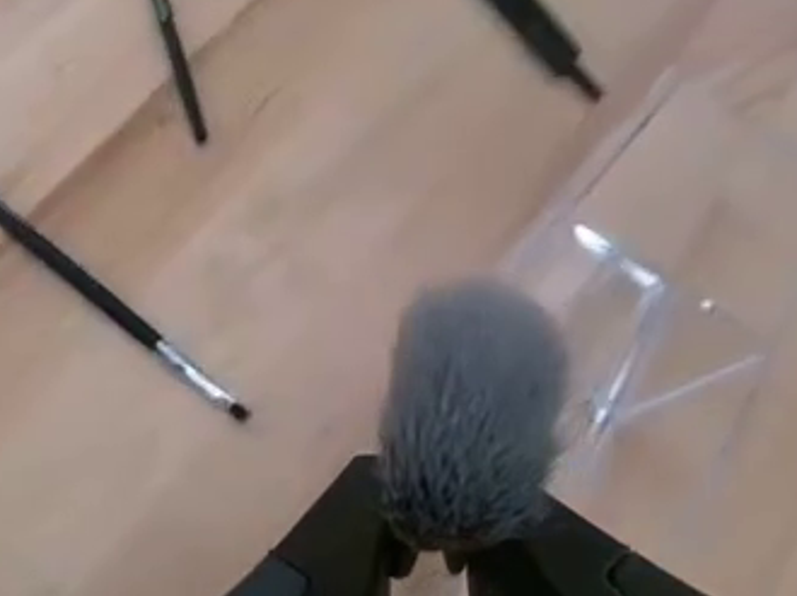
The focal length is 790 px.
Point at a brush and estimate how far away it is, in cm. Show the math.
Location: (472, 507)
Edge pixels: (383, 488), (541, 511)
Apparent size = √((541 - 383)² + (511 - 488)²) = 160 px
Real size ≈ 1.7 cm
Distance = focal length × real size / apparent size = 790 × 1.7 / 160 = 8.4 cm
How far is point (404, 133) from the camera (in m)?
0.284
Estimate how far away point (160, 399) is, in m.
0.245
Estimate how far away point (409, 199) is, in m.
0.277
